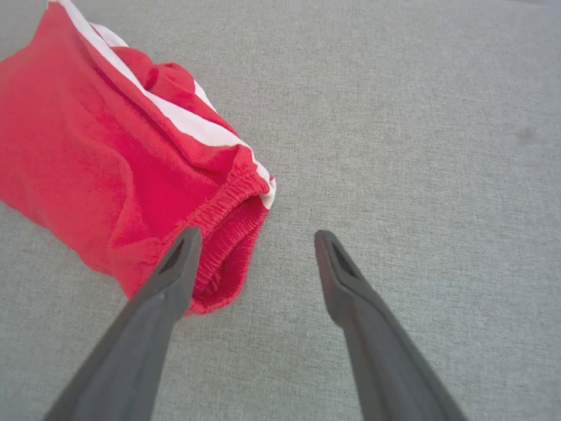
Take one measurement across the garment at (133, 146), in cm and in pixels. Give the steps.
True size ≈ 15.0 cm
Endpoints: (63, 241), (188, 73)
Size in the image = √((188 - 63)² + (241 - 73)²) = 209 px
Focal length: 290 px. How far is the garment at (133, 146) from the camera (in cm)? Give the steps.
Depth = focal length × true size / size in the image = 290 × 15.0 / 209 = 20.8 cm
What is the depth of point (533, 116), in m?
0.218
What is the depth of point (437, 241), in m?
0.187
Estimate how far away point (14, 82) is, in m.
0.222
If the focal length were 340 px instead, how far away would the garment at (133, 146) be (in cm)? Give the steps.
Depth = focal length × true size / size in the image = 340 × 15.0 / 209 = 24.4 cm
